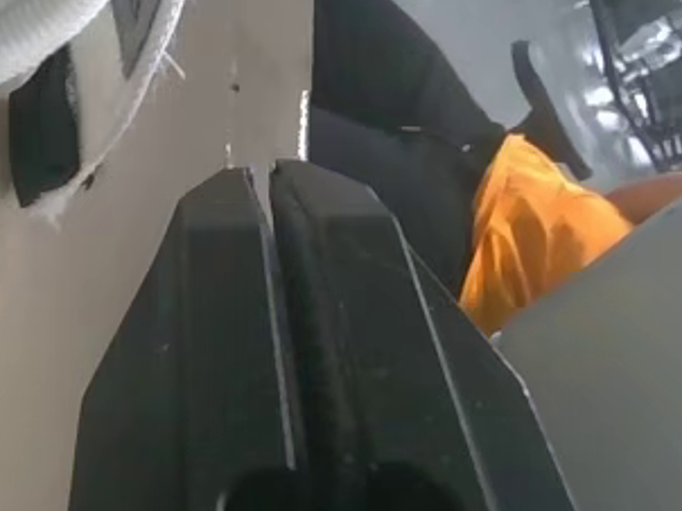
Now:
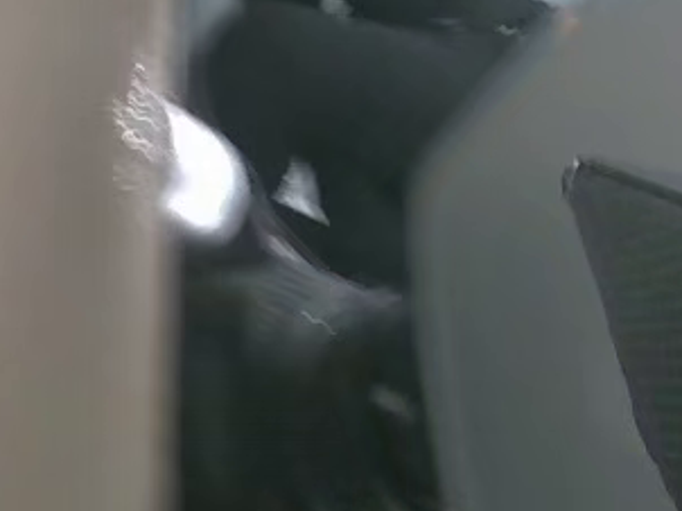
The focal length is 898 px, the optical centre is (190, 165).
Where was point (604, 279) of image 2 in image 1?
on the gripper
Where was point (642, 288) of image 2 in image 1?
on the gripper
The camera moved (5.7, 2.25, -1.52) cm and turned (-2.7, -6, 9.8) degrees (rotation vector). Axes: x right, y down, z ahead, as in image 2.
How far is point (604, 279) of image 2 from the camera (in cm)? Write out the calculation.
In image 1: it moves with the camera, so can't triangulate
Estimated depth ~ 9.8 cm
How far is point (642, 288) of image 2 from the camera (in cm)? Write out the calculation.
In image 1: it moves with the camera, so can't triangulate
Estimated depth ~ 9.0 cm
